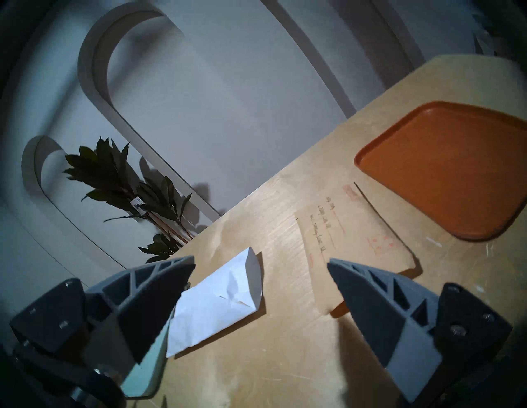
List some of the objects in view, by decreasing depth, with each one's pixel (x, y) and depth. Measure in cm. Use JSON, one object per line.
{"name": "green leafy plant", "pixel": [104, 168], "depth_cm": 120.2}
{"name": "light green tray", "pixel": [144, 379], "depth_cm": 26.3}
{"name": "white paper envelope", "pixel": [233, 292], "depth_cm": 24.6}
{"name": "brown paper envelope", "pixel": [343, 225], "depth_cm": 21.1}

